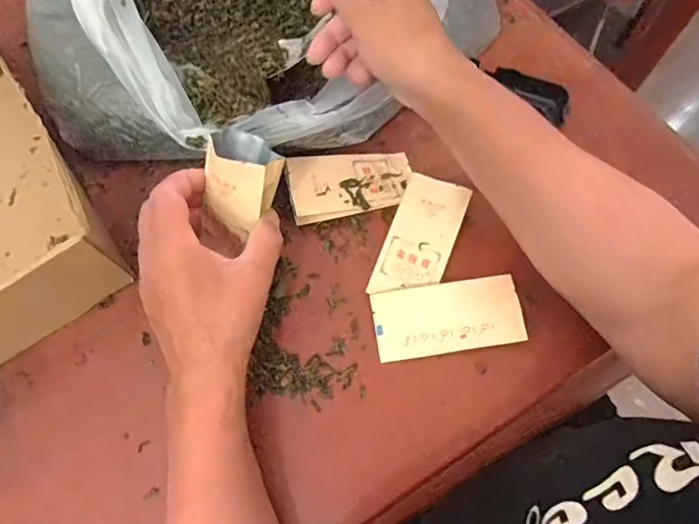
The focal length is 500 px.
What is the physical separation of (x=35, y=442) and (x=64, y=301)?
144mm

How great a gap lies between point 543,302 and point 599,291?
4.8 centimetres

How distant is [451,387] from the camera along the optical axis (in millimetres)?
371

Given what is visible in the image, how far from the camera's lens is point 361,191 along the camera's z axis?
0.418 m

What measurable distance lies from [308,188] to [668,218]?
0.252m

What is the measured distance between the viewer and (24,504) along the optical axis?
34.1 cm

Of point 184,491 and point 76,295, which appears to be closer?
point 184,491

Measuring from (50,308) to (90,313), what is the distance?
0.099 metres

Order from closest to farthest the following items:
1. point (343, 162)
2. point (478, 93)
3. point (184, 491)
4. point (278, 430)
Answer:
point (184, 491), point (478, 93), point (278, 430), point (343, 162)

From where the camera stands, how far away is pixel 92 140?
407 millimetres

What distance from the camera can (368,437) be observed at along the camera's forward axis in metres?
0.362

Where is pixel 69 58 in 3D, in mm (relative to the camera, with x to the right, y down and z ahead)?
(-216, -157, 386)

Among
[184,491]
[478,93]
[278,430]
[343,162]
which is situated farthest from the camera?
[343,162]

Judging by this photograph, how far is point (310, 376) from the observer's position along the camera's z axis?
1.213 ft

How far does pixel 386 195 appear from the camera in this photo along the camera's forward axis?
0.418 metres

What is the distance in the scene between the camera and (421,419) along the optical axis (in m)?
0.366

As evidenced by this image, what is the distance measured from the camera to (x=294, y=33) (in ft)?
1.520

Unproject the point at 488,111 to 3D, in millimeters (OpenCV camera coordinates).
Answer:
(89, -96, 320)

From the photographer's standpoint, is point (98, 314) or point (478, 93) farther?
point (98, 314)

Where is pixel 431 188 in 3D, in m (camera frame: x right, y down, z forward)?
(0.067, -0.060, 0.411)

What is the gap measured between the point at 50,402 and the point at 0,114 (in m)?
0.267

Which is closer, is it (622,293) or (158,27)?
(622,293)

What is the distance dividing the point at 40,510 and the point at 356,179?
13.06 inches
